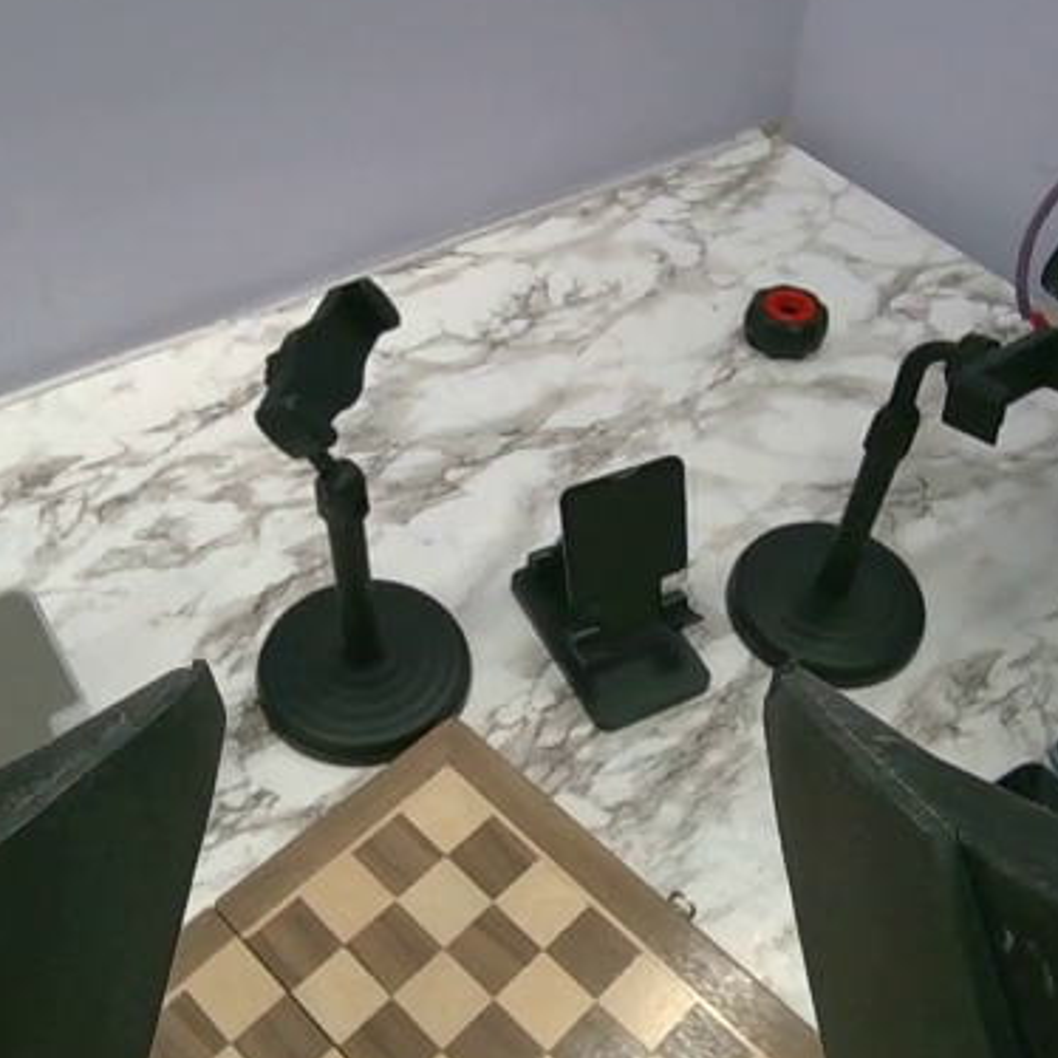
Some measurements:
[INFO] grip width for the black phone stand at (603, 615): 90 millimeters
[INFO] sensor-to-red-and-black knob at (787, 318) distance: 773 millimeters
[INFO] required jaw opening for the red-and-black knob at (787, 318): 57 millimeters
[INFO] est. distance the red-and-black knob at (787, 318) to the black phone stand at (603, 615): 317 millimeters
